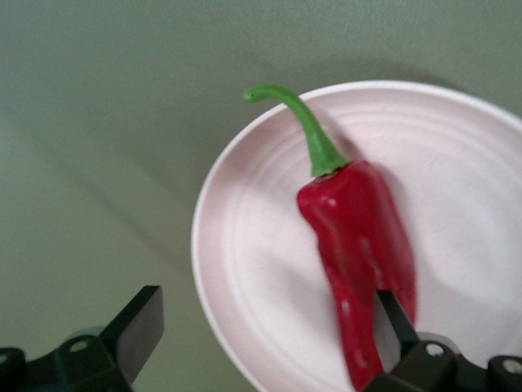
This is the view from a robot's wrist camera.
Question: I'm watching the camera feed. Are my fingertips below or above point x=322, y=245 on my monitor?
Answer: Below

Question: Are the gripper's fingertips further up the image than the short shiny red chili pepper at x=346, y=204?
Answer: No

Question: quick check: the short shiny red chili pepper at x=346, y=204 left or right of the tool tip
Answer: Right

